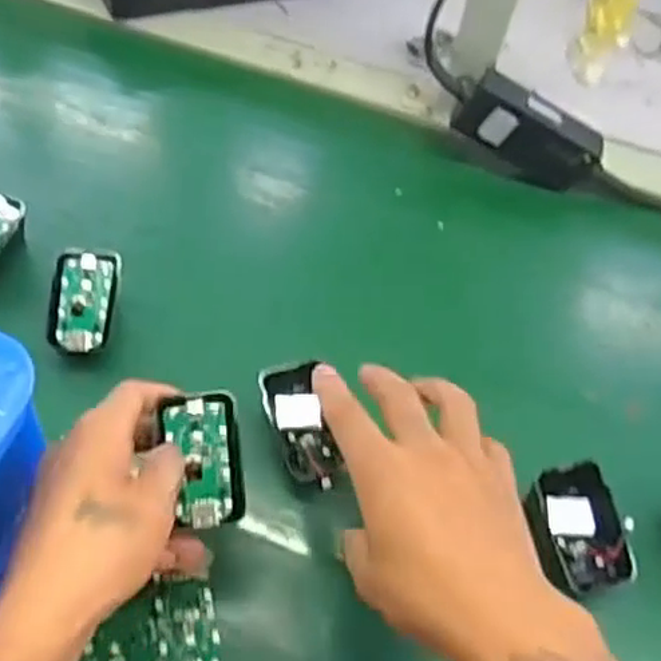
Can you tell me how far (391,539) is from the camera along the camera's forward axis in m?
0.368

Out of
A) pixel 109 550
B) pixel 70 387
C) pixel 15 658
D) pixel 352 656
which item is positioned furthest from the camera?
pixel 70 387

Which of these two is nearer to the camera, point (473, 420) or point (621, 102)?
point (473, 420)

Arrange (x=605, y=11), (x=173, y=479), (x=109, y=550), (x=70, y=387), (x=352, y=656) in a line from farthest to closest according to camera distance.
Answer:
(x=70, y=387)
(x=352, y=656)
(x=173, y=479)
(x=109, y=550)
(x=605, y=11)

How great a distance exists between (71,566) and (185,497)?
3.69 inches

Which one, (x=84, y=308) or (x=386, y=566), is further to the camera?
(x=84, y=308)

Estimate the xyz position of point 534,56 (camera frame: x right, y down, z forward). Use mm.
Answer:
(197, -266, 796)

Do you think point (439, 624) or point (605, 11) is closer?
point (605, 11)

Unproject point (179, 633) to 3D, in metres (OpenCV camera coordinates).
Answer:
(-0.081, 0.161, 0.446)

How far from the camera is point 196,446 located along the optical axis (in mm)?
430

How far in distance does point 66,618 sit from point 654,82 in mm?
715

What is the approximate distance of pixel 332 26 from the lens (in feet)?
2.576

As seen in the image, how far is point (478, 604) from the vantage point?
345 mm

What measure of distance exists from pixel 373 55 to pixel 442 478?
502 mm

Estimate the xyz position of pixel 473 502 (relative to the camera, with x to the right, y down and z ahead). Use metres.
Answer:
(0.061, 0.074, 0.370)

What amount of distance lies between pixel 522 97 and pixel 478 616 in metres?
0.432

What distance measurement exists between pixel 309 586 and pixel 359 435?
0.411 ft

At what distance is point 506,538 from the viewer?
36.1 centimetres

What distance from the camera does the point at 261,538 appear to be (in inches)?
19.52

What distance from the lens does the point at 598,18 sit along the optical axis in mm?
225

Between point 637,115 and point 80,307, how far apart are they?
0.560m

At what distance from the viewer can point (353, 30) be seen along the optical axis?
77.9 centimetres

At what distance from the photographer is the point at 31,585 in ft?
1.066
